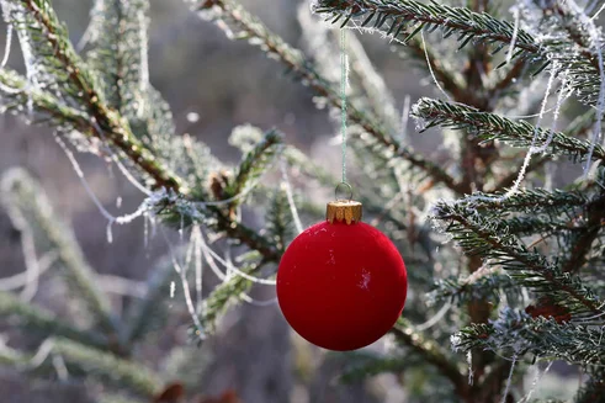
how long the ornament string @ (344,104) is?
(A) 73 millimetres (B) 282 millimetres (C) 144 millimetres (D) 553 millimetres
A
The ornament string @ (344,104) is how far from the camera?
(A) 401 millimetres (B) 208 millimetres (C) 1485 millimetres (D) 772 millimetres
A
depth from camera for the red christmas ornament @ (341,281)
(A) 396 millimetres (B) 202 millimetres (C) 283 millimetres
A
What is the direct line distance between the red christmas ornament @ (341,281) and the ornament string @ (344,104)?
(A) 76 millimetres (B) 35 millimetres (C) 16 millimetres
A
